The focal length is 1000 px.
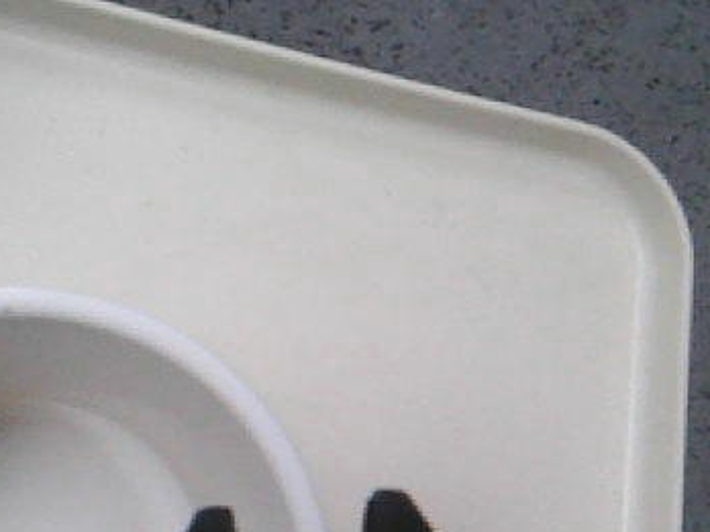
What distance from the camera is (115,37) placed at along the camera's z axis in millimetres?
248

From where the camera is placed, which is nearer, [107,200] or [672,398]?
[107,200]

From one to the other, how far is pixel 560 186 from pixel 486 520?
0.308 feet

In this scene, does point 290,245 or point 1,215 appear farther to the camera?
point 290,245

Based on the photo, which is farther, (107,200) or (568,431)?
(568,431)

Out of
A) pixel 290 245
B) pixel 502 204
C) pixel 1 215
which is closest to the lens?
pixel 1 215

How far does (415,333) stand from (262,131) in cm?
6.6

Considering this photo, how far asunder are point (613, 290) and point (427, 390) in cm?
6.2

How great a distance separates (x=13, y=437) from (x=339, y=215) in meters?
0.098

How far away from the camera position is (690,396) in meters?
0.282

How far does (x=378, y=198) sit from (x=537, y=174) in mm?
47

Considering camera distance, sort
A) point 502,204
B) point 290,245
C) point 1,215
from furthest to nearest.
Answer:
point 502,204, point 290,245, point 1,215

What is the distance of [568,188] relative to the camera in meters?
0.283

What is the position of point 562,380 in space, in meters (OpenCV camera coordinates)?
(0.055, 0.030, 0.269)

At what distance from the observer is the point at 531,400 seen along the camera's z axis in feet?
0.869

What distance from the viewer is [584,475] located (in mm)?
264

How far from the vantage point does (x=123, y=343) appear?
0.528ft

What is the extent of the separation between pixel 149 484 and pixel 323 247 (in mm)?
74

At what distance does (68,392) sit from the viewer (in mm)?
207

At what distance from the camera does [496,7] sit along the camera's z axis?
294 mm

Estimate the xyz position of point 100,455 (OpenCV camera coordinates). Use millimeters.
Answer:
(-58, 43, 225)

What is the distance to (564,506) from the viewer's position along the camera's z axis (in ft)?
0.852

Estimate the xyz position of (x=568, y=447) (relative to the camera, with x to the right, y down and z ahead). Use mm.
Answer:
(55, 47, 264)
